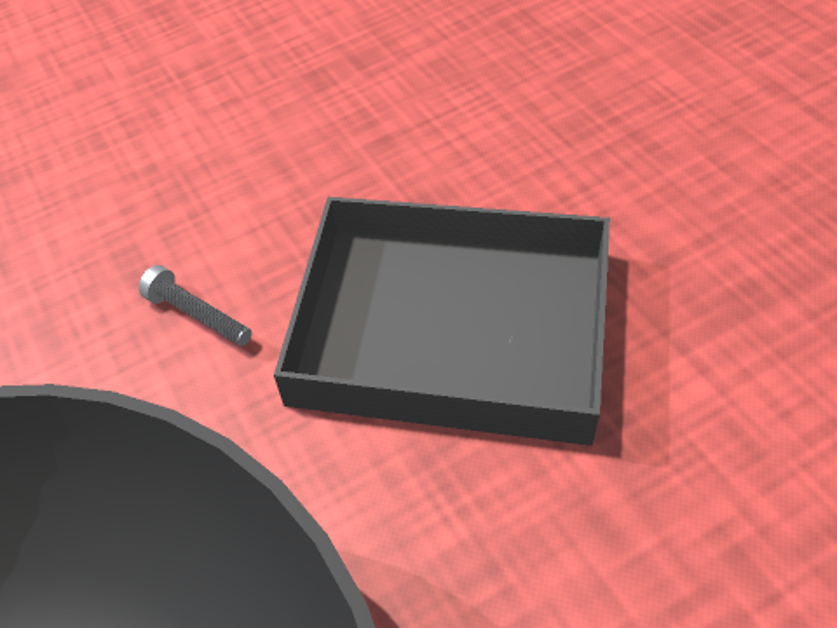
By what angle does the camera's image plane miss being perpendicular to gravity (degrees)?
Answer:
37
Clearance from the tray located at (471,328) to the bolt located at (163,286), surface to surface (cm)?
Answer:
1.4
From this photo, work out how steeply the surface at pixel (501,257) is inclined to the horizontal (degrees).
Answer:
0
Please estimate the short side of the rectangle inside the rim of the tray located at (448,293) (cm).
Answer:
6.2
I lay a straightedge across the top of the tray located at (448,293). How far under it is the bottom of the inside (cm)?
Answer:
1.5
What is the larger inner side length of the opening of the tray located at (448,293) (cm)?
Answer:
8.1
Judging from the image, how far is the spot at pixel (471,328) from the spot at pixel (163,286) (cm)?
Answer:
9.3
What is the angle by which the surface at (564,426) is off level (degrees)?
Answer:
90
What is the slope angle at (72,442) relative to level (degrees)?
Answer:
58
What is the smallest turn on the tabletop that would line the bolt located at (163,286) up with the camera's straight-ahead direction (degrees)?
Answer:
52
